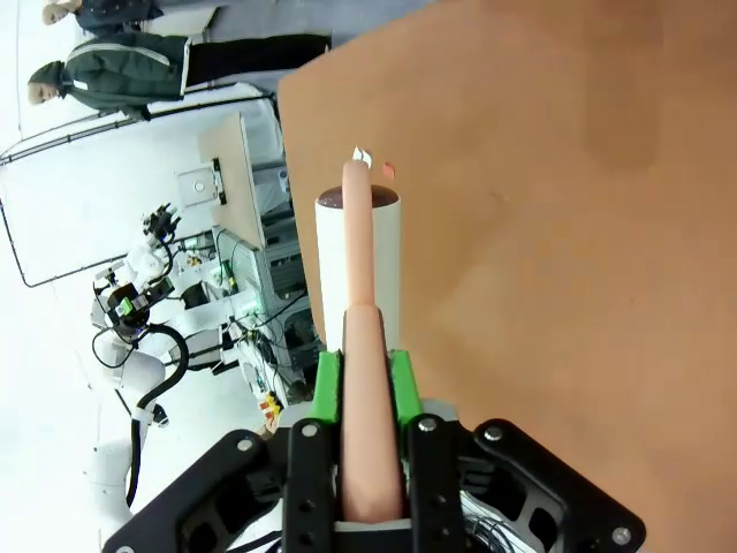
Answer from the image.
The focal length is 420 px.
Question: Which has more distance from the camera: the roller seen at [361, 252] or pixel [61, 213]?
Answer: pixel [61, 213]

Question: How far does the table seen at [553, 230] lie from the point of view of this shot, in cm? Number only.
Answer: 35.9

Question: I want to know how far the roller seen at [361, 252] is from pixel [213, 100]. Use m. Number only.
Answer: 3.587

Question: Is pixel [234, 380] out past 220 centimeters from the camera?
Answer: Yes.

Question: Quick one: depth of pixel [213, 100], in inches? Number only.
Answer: 123.2

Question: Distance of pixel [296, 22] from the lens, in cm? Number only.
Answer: 239.1

